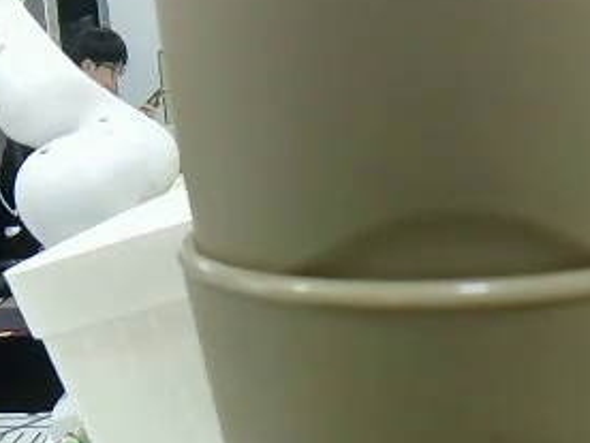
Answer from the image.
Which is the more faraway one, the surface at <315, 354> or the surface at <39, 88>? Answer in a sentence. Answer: For the surface at <315, 354> versus the surface at <39, 88>, the deeper object is the surface at <39, 88>.
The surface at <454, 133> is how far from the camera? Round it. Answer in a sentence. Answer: From where the picture was taken, the surface at <454, 133> is about 6 cm away.
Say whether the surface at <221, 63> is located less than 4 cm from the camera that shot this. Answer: No
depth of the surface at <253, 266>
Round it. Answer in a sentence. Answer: From the look of it, the surface at <253, 266> is 8 cm from the camera.
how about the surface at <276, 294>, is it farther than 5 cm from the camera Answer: Yes
